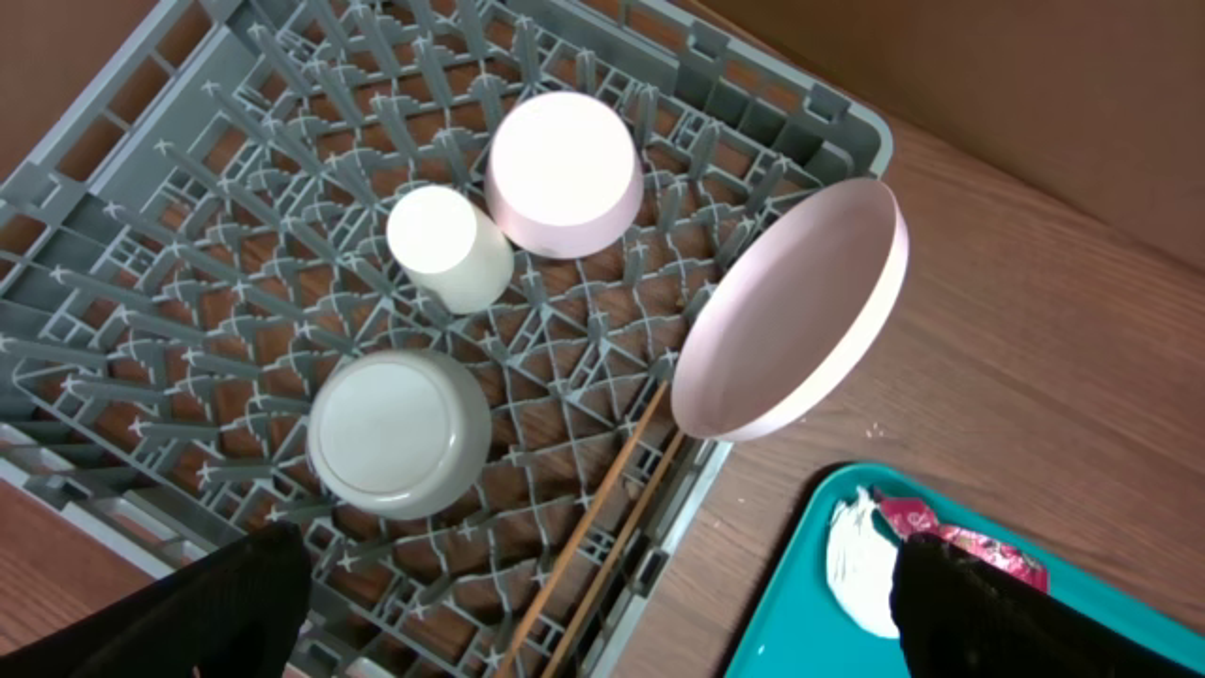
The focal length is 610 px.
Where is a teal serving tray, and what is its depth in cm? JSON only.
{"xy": [804, 641], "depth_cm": 45.0}
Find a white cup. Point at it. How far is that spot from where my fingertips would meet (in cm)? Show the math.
Where the fingertips would meet: pixel (598, 557), depth ≈ 9.5 cm
White cup: pixel (400, 415), depth ≈ 37.7 cm
Ahead = object depth − fingertip depth = 37.7 − 9.5 = 28.2 cm
Right of the fingertips ≈ -12.5 cm
Down from the fingertips ≈ 1.2 cm
Distance = √(ahead² + right² + down²) = √(28.2² + (-12.5)² + 1.2²) = 30.9 cm
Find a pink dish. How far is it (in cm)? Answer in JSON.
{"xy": [797, 311], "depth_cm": 38.7}
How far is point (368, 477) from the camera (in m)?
0.371
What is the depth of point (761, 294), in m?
0.423
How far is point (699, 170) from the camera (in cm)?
48.5
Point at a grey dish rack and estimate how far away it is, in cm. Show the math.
Position in the image: (202, 283)
Edge pixels: (122, 49), (623, 439)
Size in pixels = √((623 − 122)² + (439 − 49)²) = 635 px
Real size ≈ 44.8 cm
Depth = focal length × real size ÷ size in pixels = 610 × 44.8 ÷ 635 = 43.0 cm
